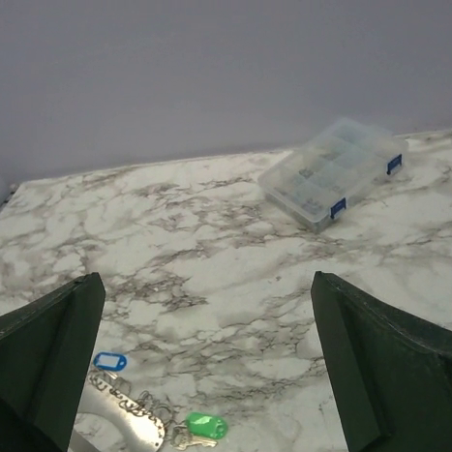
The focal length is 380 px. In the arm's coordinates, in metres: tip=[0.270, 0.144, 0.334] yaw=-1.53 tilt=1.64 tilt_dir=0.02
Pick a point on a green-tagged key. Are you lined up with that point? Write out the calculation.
Green-tagged key: pixel (202, 425)
Spot straight below the gripper: below the picture
Gap right in the picture ≈ -0.112 m
Gap up in the picture ≈ 0.054 m
Picture right, in the arm's axes = (cos(yaw), sin(yaw)) = (cos(-1.53), sin(-1.53)) = (0.041, -0.999)
Picture up, in the arm's axes = (-sin(yaw), cos(yaw)) = (0.999, 0.041)
Move = gap right · picture right + gap up · picture up = -0.112 · (0.041, -0.999) + 0.054 · (0.999, 0.041) = (0.049, 0.114) m
Target = tip + move = (0.270, 0.144) + (0.049, 0.114) = (0.319, 0.258) m
Length of the move = √(0.049² + 0.114²) = 0.124 m
Lined up (within 0.02 m)? 0.124 ≥ 0.02, so no
